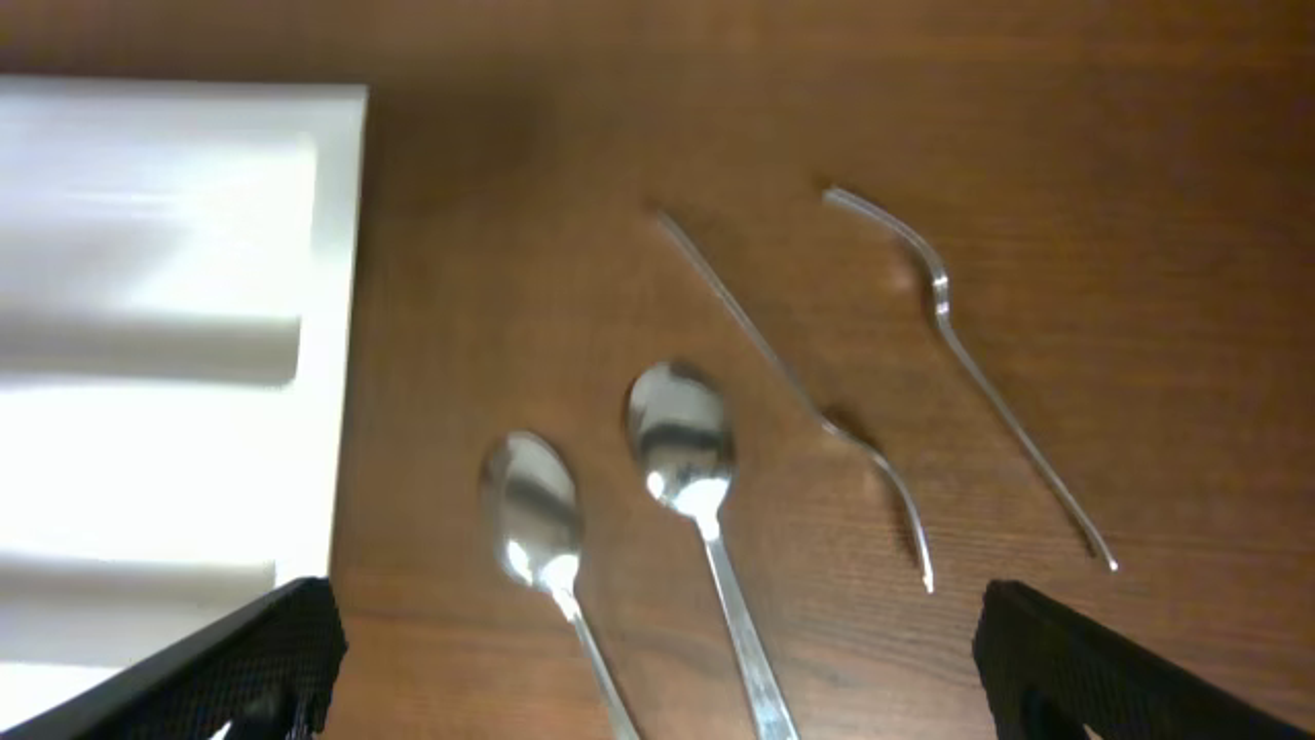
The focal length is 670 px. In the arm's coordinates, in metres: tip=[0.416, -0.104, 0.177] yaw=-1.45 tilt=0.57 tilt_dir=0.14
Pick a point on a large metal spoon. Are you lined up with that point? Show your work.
Large metal spoon: pixel (683, 445)
Going straight down, the gripper lands at: (659, 512)
Gap right in the image ~ 0.011 m
Gap up in the image ~ 0.029 m
Image right, in the arm's axes = (cos(yaw), sin(yaw)) = (cos(-1.45), sin(-1.45)) = (0.121, -0.993)
Image up, in the arm's axes = (-sin(yaw), cos(yaw)) = (0.993, 0.121)
Move = gap right * image right + gap up * image up = 0.011 * (0.121, -0.993) + 0.029 * (0.993, 0.121) = (0.030, -0.007) m
Goal = tip + move = (0.416, -0.104) + (0.030, -0.007) = (0.446, -0.111) m
Length of the move = sqrt(0.030**2 + (-0.007)**2) = 0.031 m
Lined up (within 0.02 m)? 0.031 >= 0.02, so no
